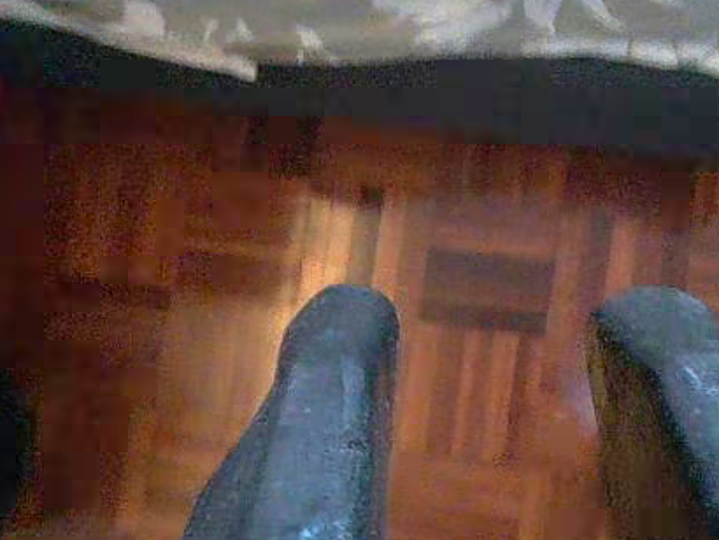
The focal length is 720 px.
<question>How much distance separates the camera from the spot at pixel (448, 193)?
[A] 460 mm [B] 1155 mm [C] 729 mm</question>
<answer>C</answer>
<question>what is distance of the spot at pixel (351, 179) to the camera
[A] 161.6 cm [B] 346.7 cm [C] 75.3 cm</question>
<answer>C</answer>
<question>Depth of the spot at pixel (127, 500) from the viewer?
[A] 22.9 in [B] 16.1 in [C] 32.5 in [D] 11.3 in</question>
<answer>C</answer>
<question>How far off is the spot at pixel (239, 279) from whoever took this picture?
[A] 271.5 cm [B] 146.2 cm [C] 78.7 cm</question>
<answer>C</answer>
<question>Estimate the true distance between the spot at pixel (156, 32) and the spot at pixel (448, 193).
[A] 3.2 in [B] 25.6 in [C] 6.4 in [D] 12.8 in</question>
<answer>D</answer>
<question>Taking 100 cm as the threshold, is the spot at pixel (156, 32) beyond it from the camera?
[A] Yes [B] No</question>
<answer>B</answer>
